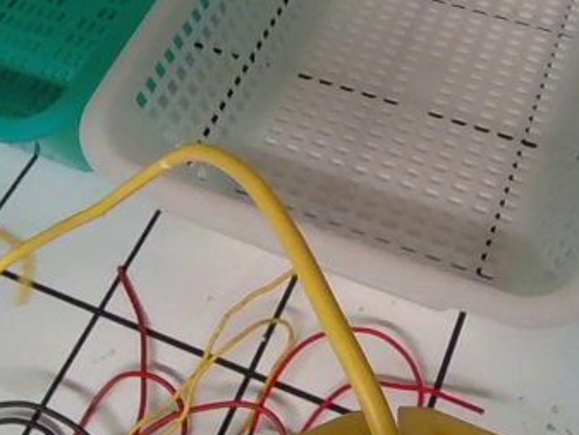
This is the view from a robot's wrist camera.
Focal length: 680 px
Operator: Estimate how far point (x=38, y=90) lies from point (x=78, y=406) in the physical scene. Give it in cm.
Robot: 22.7 cm.
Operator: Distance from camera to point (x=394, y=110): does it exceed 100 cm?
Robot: No.
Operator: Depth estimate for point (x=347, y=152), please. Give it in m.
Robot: 0.438 m.
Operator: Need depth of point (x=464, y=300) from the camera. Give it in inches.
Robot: 11.0 in.
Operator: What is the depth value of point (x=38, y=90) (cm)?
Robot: 49.6 cm.
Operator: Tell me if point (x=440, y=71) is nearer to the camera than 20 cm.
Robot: No.
